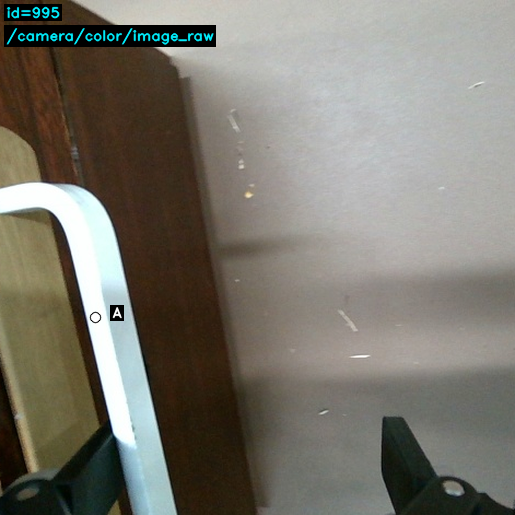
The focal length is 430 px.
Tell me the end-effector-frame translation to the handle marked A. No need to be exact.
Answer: 2 inches left, 2 inches up and 1 inch back, gripper frame.
